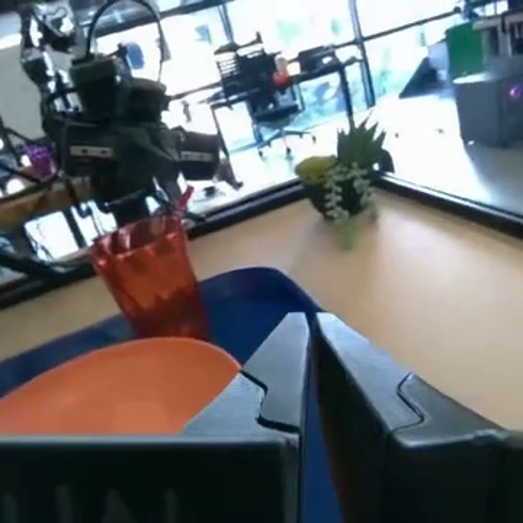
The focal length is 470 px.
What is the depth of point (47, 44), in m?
0.532
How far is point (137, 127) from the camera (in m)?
0.540
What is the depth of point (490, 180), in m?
2.565
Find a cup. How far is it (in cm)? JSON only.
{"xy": [141, 262], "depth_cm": 43.4}
